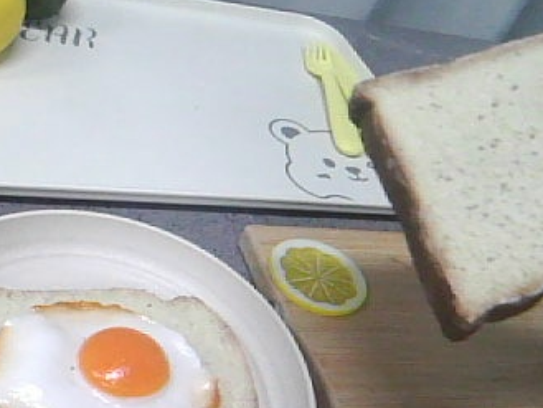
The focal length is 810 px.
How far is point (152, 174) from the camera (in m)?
0.503
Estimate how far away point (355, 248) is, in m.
0.485
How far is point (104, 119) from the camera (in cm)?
53.1
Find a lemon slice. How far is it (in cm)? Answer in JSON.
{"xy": [314, 275], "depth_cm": 45.3}
